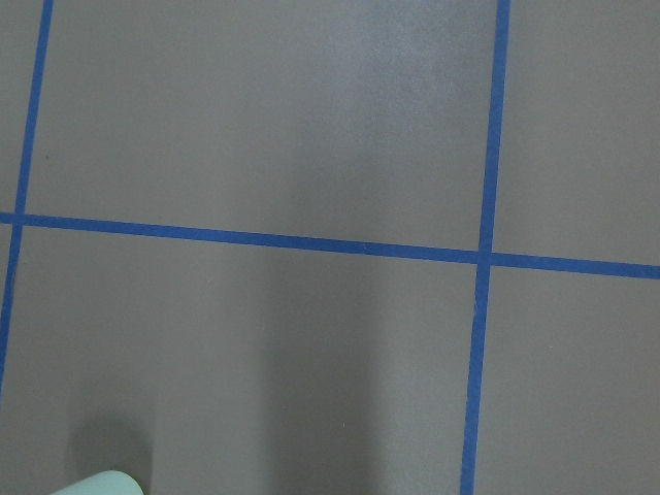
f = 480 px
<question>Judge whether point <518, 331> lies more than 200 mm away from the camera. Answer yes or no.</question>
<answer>yes</answer>
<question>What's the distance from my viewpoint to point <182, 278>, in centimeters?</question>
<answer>40.2 cm</answer>
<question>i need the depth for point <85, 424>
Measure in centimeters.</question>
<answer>40.5 cm</answer>
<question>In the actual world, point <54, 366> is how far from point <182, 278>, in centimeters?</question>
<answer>13.8 cm</answer>
